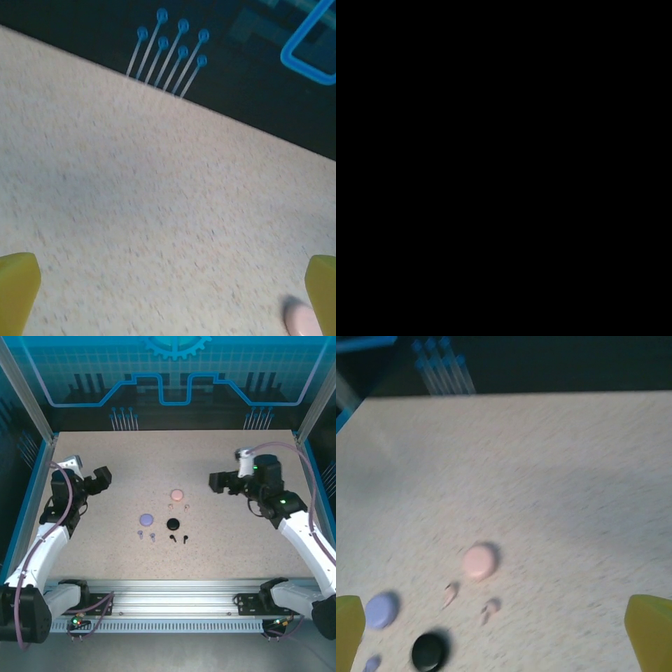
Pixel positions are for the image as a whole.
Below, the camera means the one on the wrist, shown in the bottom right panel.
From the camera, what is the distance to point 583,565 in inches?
13.93

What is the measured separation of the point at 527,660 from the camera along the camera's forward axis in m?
0.312

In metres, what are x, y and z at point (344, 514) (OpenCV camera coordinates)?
(-0.321, 0.022, 0.532)

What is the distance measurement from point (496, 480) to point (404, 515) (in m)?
0.178

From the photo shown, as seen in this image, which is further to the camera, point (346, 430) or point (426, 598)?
point (346, 430)

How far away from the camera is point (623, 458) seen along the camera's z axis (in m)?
0.425

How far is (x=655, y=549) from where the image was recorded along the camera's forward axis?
1.121 ft

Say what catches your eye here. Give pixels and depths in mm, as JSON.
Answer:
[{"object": "pink earbud", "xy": [450, 593], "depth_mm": 371}]

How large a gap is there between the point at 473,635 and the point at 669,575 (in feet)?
0.803

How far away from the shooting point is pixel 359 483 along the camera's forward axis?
1.881ft

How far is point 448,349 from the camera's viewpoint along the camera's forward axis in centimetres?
55.2

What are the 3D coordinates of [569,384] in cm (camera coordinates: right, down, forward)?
(12.4, -22.7, 52.7)

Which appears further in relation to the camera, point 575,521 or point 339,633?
point 575,521

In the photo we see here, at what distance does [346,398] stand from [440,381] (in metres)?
0.352

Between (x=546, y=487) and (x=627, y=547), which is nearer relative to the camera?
(x=627, y=547)

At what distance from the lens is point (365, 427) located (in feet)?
2.269

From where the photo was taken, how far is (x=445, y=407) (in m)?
0.634

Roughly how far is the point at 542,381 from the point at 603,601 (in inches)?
16.43
